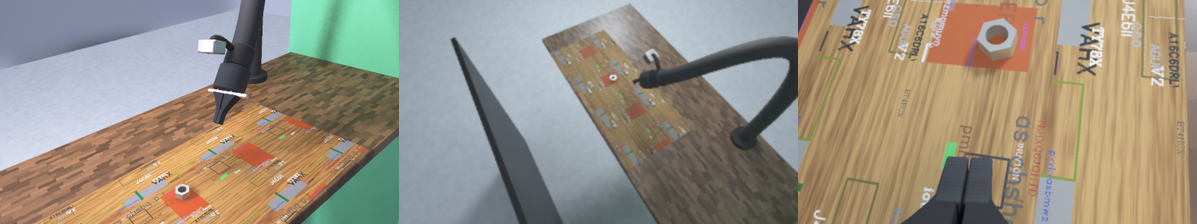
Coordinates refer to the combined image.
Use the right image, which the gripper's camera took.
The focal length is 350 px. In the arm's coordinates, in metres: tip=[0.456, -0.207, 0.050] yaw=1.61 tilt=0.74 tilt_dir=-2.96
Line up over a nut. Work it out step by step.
Nut: at (995, 31)
Spot straight below the gripper: (998, 203)
Gap right in the picture ≈ -0.006 m
Gap up in the picture ≈ 0.124 m
Picture right, in the arm's axes = (cos(yaw), sin(yaw)) = (cos(1.61), sin(1.61)) = (-0.039, 0.999)
Picture up, in the arm's axes = (-sin(yaw), cos(yaw)) = (-0.999, -0.039)
Move = gap right × picture right + gap up × picture up = -0.006 × (-0.039, 0.999) + 0.124 × (-0.999, -0.039) = (-0.124, -0.011) m
Target = tip + move = (0.456, -0.207) + (-0.124, -0.011) = (0.332, -0.218) m
Distance to move = √((-0.124)² + (-0.011)²) = 0.124 m
Lined up before the move (within 0.02 m)? 0.124 ≥ 0.02, so no
